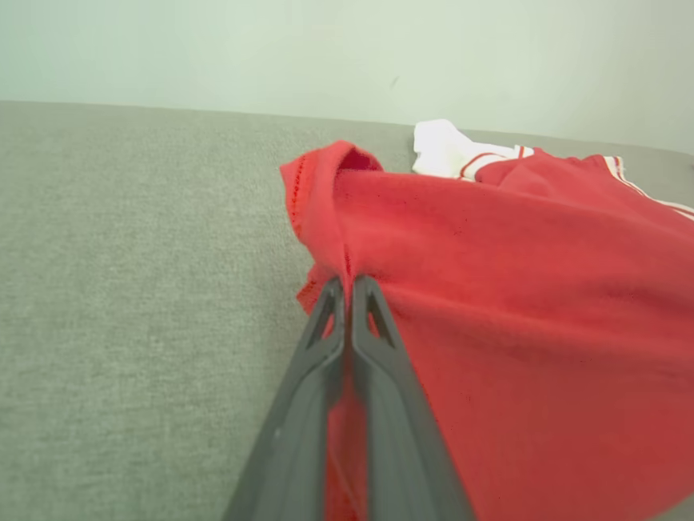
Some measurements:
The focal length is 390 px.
Which of the garment at (550, 294) and point (195, 398) is at the greater distance from the camera? Tell me briefly.
The garment at (550, 294), I'd say.
Which of point (65, 314) and point (291, 42) is at the greater distance from the camera? Tell me briefly.
Point (291, 42), I'd say.
Which of point (536, 71) and point (96, 181) is at the greater distance from the camera? Tell me briefly.
Point (536, 71), I'd say.
